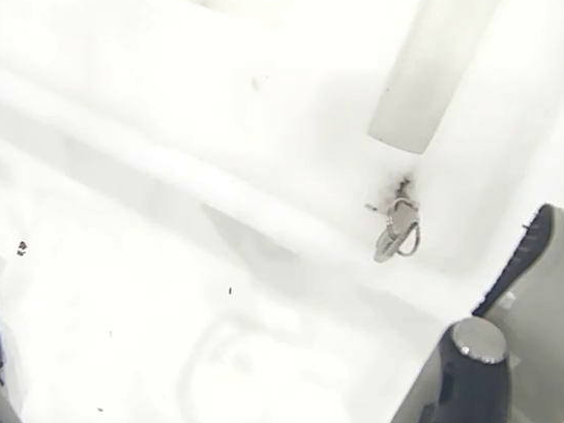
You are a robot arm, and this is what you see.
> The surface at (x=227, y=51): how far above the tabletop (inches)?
1.2
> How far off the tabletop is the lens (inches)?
9.0
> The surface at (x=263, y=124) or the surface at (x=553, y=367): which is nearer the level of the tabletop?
surface at (x=263, y=124)
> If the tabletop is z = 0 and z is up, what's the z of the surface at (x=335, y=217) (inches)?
1.4
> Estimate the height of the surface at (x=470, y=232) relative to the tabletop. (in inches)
1.5
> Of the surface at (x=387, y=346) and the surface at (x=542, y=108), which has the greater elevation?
surface at (x=542, y=108)
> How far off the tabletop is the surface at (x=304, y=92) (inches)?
1.2
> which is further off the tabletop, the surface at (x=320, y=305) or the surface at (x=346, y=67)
surface at (x=346, y=67)
